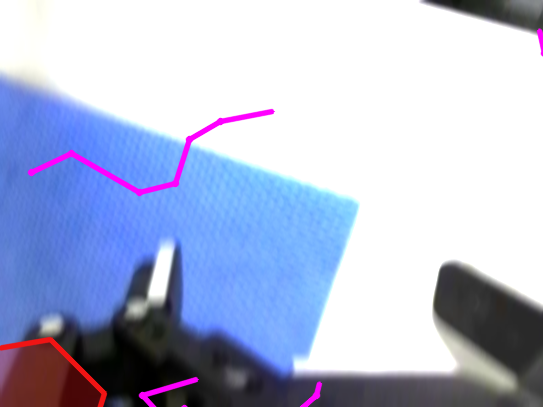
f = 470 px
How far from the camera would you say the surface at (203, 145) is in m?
0.185 metres
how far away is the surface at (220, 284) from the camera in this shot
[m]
0.185 metres
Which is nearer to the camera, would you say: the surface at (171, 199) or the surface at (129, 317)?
The surface at (129, 317)
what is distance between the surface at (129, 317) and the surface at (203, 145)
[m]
0.093 metres
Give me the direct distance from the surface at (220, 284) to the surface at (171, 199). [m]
0.040 metres
